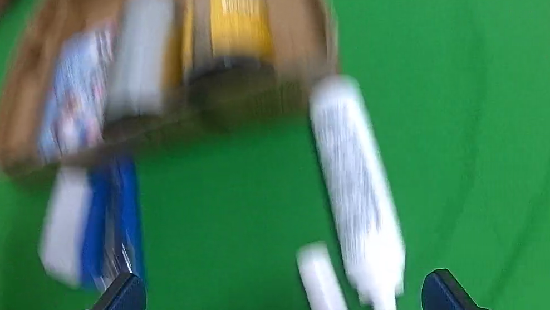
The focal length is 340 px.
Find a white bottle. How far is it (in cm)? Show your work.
Pixel: (357, 183)
Opposite edges: (330, 208), (391, 193)
Span in the image = sqrt((391 - 330)^2 + (208 - 193)^2) = 63 px
Physical span: about 5.0 cm
Depth = focal length * physical span / span in the image = 340 * 5.0 / 63 = 27.0 cm
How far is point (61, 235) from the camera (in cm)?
32.6
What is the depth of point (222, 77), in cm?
29.0
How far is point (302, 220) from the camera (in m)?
0.29
